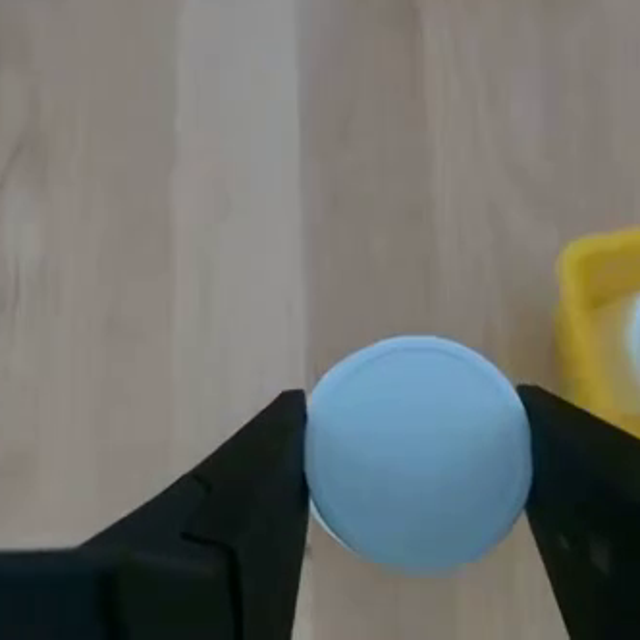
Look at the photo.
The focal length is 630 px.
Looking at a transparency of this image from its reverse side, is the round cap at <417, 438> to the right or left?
Left

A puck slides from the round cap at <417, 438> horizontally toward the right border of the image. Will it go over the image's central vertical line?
No

